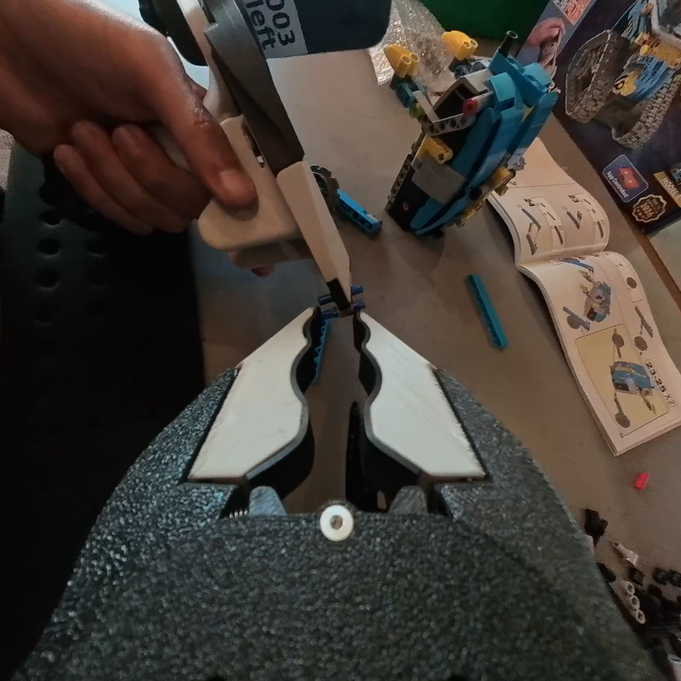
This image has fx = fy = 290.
### What depth would a depth sensor at the camera report for the teal beam located at (x=486, y=313)? (Unit: centimetres) Leave out the unit.
25.3

### From this vantage point, how far off is the spot at (x=89, y=350)? (Unit: centimetres) Leave out the unit.
15.8

### Tell me the distance between the camera and the printed box located at (x=626, y=73). (Unit: centimetres) Leave out the unit.
32.3

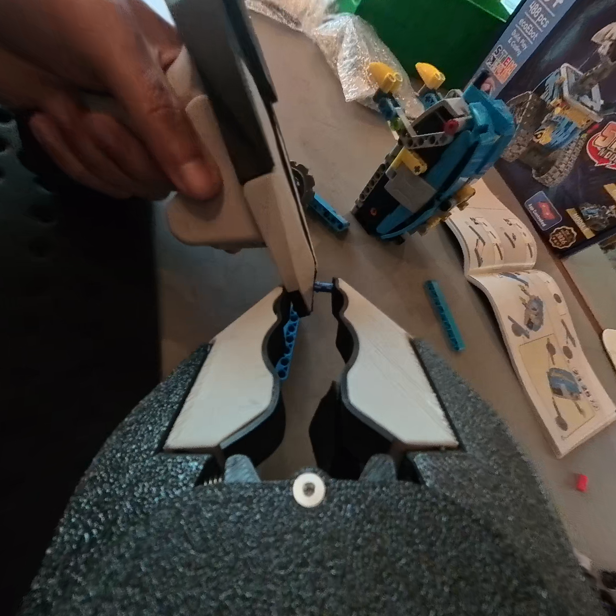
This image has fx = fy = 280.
### What depth would a depth sensor at the camera report for the pin located at (x=324, y=286)? (Unit: centimetres) Leave out the unit.
14.0

### From this vantage point, how far off is the loose beam located at (x=444, y=319)? (Unit: centimetres) Leave out the unit.
25.5

### Tell me the distance between the camera and the open booklet located at (x=538, y=341). (Unit: centimetres) Leave out the unit.
28.5

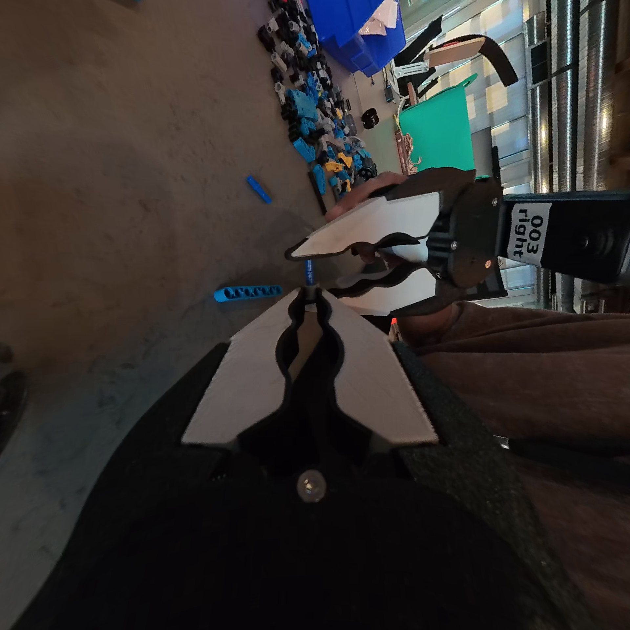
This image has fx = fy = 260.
### What depth would a depth sensor at the camera report for the spot at (x=374, y=236)? (Unit: centimetres) Leave out the unit.
15.4

### From this vantage point, how far off is the dark blue axle located at (x=309, y=272)? (Unit: centimetres) Leave out the unit.
14.7

### Tell me the distance between the camera and the spot at (x=458, y=565). (Unit: centimetres) Leave out the unit.
4.2

